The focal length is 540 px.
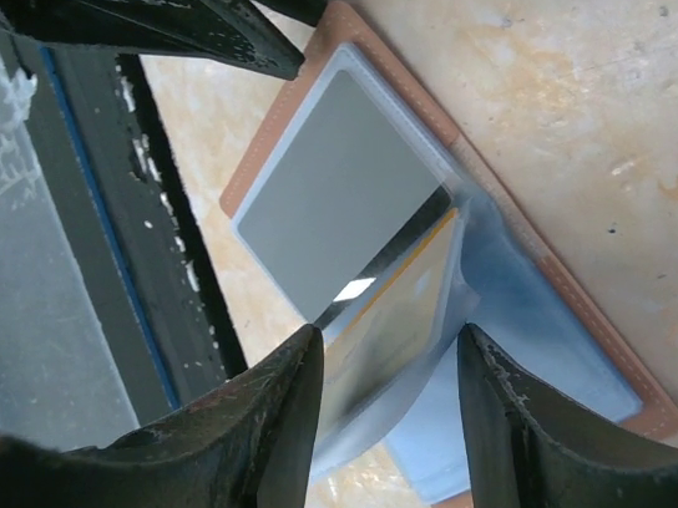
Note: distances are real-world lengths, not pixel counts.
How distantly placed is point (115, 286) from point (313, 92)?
19.9cm

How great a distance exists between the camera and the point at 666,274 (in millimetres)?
127

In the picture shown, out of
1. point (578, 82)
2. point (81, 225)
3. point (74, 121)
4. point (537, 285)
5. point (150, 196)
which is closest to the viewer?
point (578, 82)

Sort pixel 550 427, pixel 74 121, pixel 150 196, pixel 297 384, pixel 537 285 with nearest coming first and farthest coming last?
pixel 550 427, pixel 297 384, pixel 537 285, pixel 150 196, pixel 74 121

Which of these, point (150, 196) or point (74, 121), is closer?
point (150, 196)

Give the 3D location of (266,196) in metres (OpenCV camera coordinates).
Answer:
(-0.029, -0.023, 0.224)

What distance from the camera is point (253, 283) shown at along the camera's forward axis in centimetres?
24.8

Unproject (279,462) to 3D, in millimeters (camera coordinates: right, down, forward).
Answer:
(-10, 36, 93)

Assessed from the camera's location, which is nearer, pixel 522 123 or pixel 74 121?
pixel 522 123

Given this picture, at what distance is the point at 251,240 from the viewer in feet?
0.787

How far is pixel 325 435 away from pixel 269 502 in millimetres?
58

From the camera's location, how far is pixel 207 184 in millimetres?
251

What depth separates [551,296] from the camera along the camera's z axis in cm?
15.0

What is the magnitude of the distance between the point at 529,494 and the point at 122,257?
0.294m

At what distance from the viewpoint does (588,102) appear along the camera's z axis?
12.9 cm

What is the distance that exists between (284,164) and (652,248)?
5.28 inches

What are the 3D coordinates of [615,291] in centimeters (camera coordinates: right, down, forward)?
(7.4, 1.0, 13.7)

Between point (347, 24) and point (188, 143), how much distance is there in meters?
0.107

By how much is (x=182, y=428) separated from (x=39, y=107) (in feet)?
1.013

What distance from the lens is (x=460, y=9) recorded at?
0.480 feet

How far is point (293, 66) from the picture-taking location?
163mm

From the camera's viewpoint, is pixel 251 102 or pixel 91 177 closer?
pixel 251 102

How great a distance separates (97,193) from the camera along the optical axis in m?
0.318
